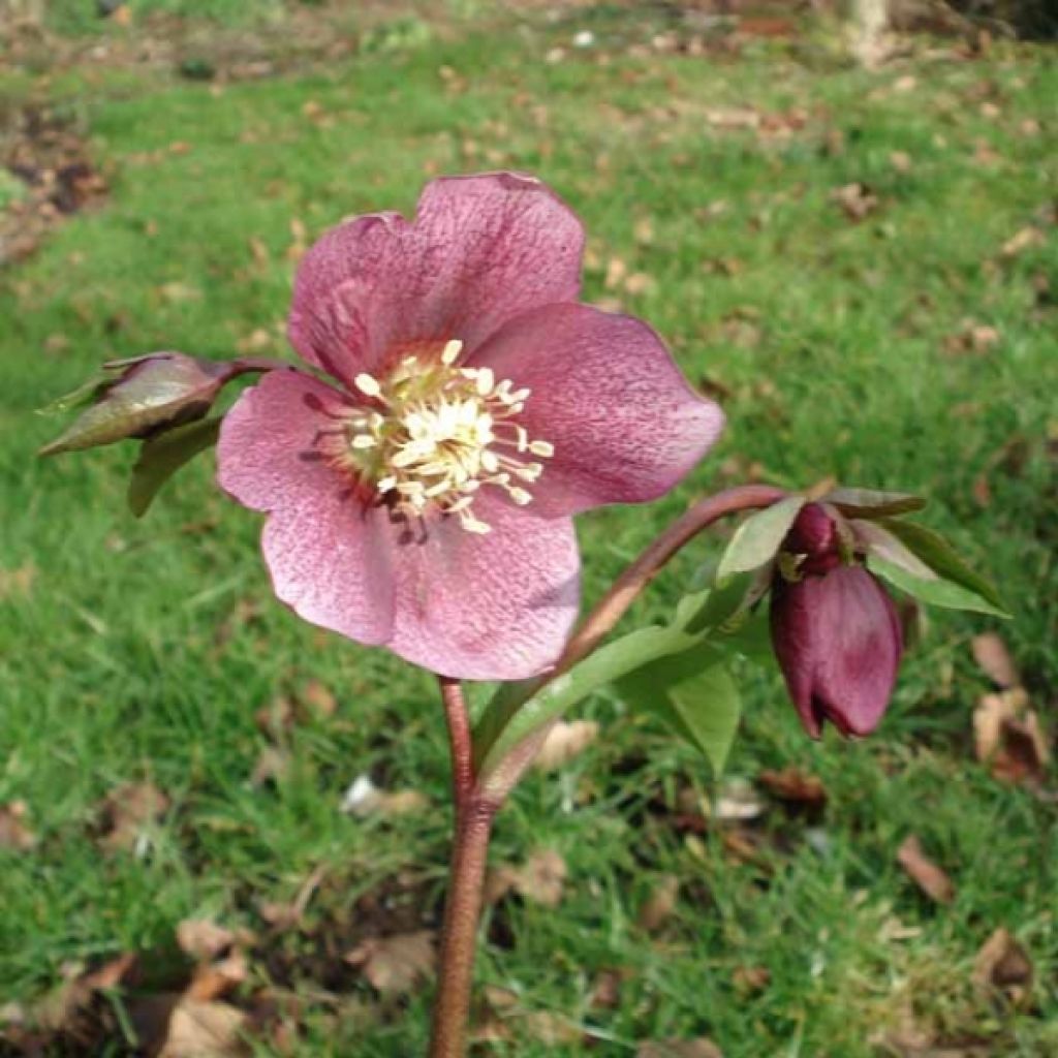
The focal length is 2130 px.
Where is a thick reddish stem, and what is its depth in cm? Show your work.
Position in the image: (655, 565)
Endpoints: (540, 679), (772, 485)
Span in the image = √((772 − 540)² + (679 − 485)²) = 302 px
Actual span ≈ 4.1 cm
Distance from the camera = focal length × actual span / span in the image = 2130 × 4.1 / 302 = 28.9 cm
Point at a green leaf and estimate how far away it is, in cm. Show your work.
Position in the image: (565, 691)
Endpoints: (474, 744), (679, 629)
Span in the image = √((679 − 474)² + (744 − 629)²) = 235 px
Actual span ≈ 3.2 cm
Distance from the camera = focal length × actual span / span in the image = 2130 × 3.2 / 235 = 29.0 cm
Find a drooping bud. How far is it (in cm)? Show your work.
Position in the image: (832, 630)
Endpoints: (806, 505), (857, 735)
Span in the image = √((857 − 806)² + (735 − 505)²) = 236 px
Actual span ≈ 3.1 cm
Distance from the camera = focal length × actual span / span in the image = 2130 × 3.1 / 236 = 28.0 cm
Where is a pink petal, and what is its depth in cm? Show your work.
Position in the image: (435, 272)
Endpoints: (289, 327), (577, 219)
Span in the image = √((577 − 289)² + (327 − 219)²) = 308 px
Actual span ≈ 4.0 cm
Distance from the camera = focal length × actual span / span in the image = 2130 × 4.0 / 308 = 27.7 cm
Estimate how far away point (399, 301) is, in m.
0.277
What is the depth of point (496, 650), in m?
0.275
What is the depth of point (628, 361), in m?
0.279
